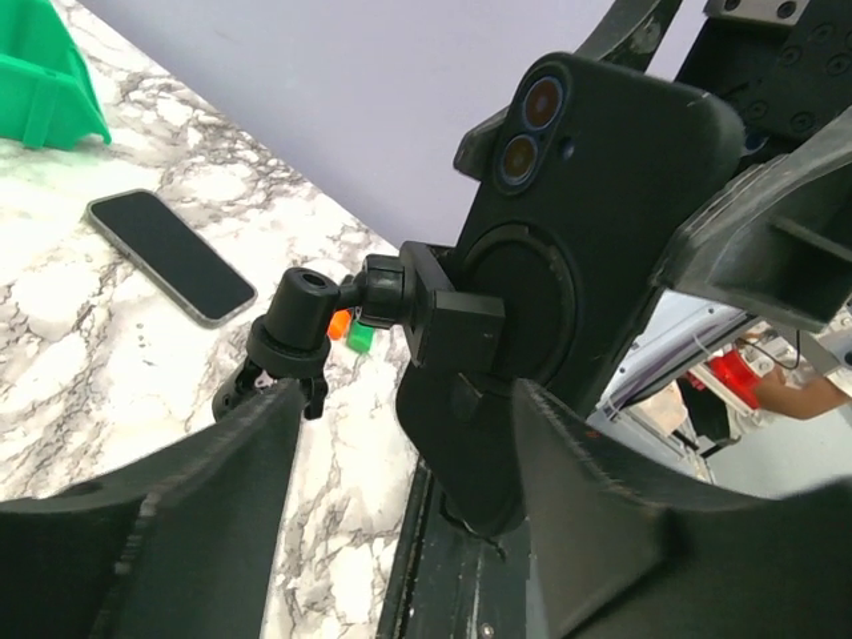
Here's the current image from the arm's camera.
Check the length of the phone at x=135, y=220. Use a full sentence.

The overall length of the phone at x=135, y=220 works out to 6.0 in.

How far does the camera sit from the marble at x=111, y=373? Use a full sentence.

The distance between the camera and the marble at x=111, y=373 comes out to 14.8 in.

